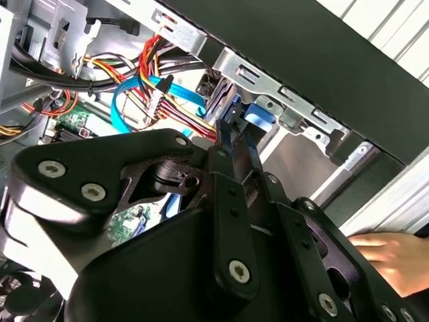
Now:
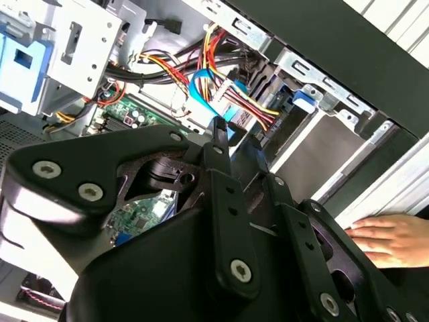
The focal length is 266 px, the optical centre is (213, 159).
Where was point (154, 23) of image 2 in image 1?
[98, 22]
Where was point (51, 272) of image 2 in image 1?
on the gripper
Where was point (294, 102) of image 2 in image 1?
[246, 117]
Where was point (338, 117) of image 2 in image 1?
[305, 135]
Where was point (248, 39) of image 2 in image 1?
[175, 37]
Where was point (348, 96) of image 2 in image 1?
[313, 111]
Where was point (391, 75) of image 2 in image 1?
[365, 84]
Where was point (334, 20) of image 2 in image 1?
[285, 11]
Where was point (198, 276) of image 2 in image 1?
on the gripper
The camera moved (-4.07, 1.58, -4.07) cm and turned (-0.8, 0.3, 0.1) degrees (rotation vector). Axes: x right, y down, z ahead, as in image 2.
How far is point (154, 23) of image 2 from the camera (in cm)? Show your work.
Same point in image 1: (98, 22)
Lens distortion: small
Without the rotation = (98, 22) rotated by (0.8, -0.3, -0.1) degrees = (95, 17)
Disparity in x = 95 − 154 = -59 px
Pixels from centre = 95 − 213 = -118 px
Depth = (focal length × move right − pixels from centre × move ahead) / disparity = (266 × (-4.07) − (-118) × (-4.07)) / (-59) = (-1082.62 − 480.26) / (-59) = -1562.88 / (-59) = 26.5 cm
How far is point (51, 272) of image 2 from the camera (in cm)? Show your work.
Same point in image 1: it moves with the camera, so can't triangulate
Depth ≈ 6.8 cm
